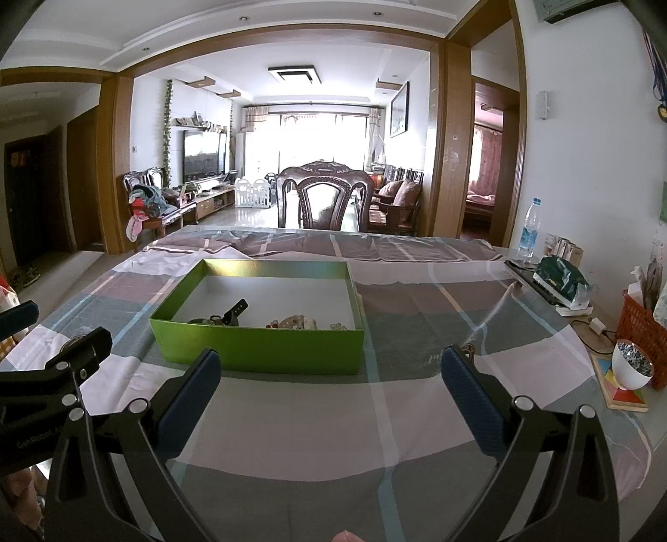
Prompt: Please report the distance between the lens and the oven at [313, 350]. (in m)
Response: Not in view.

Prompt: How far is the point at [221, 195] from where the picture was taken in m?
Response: 4.55 m.

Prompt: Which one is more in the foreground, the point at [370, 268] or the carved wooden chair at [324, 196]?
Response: The point at [370, 268].

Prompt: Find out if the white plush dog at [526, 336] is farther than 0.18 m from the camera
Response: No white plush dog in view.

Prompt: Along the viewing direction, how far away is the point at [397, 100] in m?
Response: 3.97 m.

